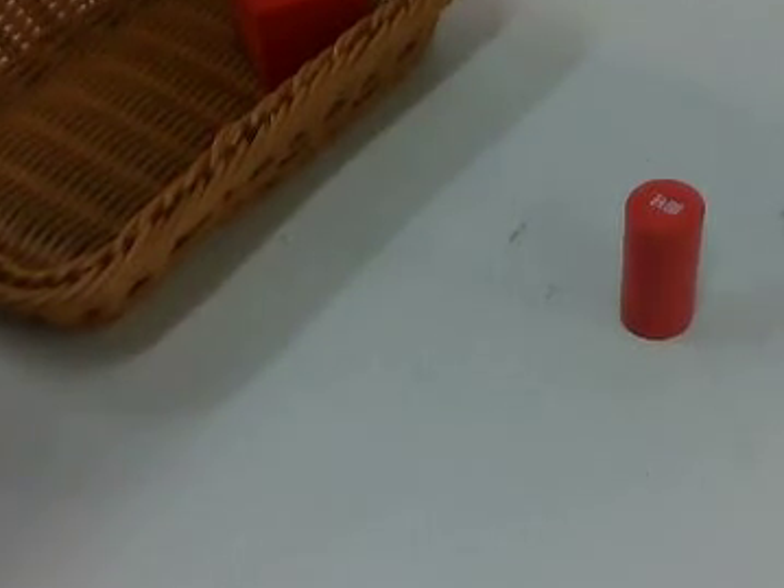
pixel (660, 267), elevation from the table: 4.0 centimetres
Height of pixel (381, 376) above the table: 0.0 centimetres
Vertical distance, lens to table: 38.9 centimetres
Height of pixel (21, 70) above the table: 1.7 centimetres
